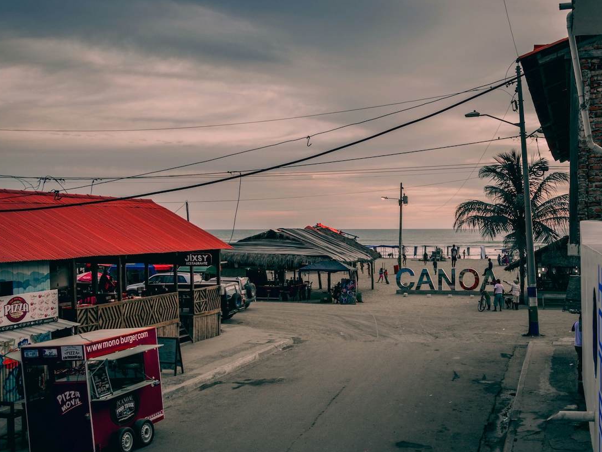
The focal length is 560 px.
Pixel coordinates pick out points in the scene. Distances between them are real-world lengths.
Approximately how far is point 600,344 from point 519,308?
24601 millimetres

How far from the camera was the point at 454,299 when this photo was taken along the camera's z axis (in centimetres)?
3359

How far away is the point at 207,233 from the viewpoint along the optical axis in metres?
23.6

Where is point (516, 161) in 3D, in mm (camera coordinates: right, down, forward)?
(12056, -3621, 31069)

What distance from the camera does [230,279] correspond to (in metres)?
28.1

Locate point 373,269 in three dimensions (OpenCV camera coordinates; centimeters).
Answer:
(547, 328, 4224)

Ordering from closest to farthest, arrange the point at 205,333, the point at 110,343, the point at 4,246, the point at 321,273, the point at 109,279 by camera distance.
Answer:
the point at 110,343 < the point at 4,246 < the point at 205,333 < the point at 109,279 < the point at 321,273

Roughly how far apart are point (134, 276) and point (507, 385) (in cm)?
3379

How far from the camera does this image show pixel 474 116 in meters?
20.7

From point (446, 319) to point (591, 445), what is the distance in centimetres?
1648

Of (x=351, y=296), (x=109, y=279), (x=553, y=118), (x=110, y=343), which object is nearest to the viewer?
(x=110, y=343)

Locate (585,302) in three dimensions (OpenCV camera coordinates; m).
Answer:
(4.84, 1.30, 9.46)

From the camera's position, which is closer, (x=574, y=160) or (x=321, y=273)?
(x=574, y=160)

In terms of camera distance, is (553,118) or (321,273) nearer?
(553,118)

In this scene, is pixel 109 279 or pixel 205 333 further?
pixel 109 279

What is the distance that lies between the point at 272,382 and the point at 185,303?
845 centimetres

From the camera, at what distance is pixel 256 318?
2679cm

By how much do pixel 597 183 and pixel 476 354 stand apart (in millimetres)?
7927

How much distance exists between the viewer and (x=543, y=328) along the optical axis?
894 inches

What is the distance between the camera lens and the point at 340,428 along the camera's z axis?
35.2 ft

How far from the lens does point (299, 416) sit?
11.6 metres

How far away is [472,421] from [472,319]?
15.0 metres

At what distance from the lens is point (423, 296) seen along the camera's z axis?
116 feet
